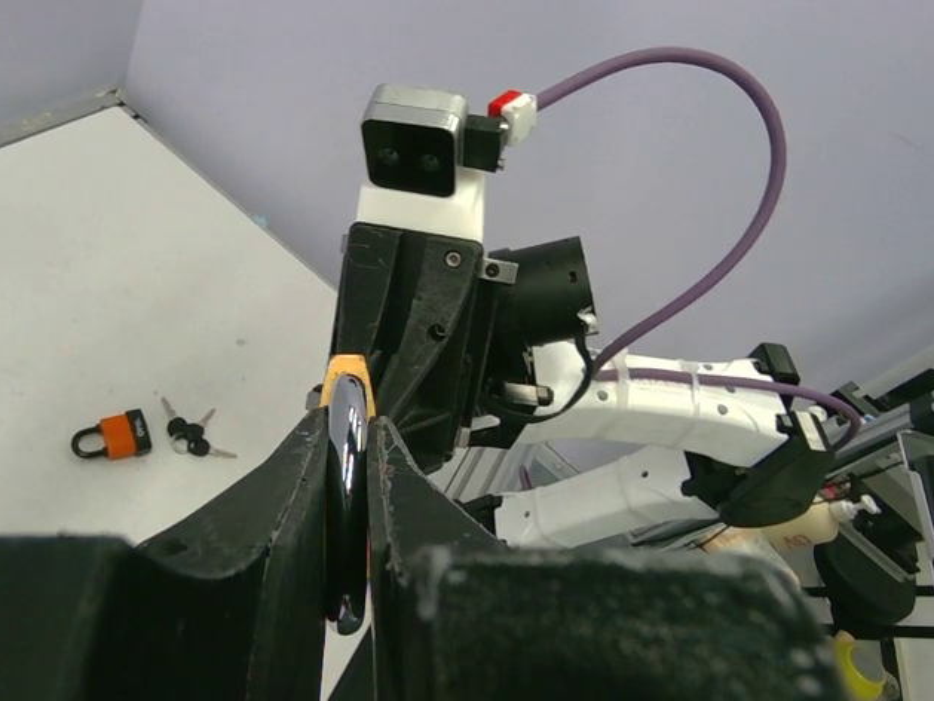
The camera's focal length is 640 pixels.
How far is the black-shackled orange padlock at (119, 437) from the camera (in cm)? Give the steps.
True span ≈ 7.3 cm
Edges: (74, 450), (148, 429)
Span in pixels = sqrt((148 - 74)^2 + (450 - 429)^2) = 77 px
Depth = focal length * true span / span in pixels = 640 * 7.3 / 77 = 60.7 cm
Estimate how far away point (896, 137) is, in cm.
61.3
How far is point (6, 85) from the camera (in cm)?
78.0
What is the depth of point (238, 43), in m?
0.845
